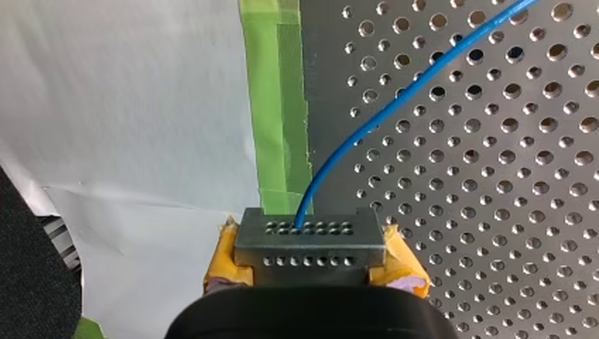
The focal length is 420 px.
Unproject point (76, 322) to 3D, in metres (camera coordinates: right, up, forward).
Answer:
(-0.270, -0.170, 0.513)

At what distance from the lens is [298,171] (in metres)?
0.311

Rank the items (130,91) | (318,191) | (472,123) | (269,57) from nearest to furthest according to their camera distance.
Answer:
(472,123)
(269,57)
(318,191)
(130,91)

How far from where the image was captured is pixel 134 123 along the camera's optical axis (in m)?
0.359

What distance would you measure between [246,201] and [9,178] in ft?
0.976

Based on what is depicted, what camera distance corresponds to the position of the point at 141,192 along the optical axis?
397 mm

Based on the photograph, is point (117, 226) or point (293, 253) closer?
point (293, 253)

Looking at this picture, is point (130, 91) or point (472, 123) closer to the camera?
point (472, 123)

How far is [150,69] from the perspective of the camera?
0.324 metres

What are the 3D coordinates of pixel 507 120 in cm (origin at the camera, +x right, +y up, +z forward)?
(12.2, 3.6, 25.2)

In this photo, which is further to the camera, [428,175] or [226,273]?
[428,175]

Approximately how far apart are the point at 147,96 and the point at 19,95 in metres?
0.151

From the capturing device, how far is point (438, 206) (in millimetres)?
289

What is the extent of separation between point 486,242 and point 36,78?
393mm

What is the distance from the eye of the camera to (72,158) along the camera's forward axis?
41.8 cm

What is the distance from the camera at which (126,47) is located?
1.061 feet

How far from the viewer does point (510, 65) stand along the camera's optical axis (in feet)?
0.769

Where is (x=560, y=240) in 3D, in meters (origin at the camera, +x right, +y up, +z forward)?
(0.163, -0.037, 0.270)

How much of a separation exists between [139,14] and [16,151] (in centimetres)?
24.2

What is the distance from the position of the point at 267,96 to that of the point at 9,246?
349 millimetres

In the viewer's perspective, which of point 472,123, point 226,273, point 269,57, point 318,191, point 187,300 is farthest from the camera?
point 187,300

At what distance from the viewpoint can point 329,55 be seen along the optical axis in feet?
0.870

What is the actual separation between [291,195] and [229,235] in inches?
7.46
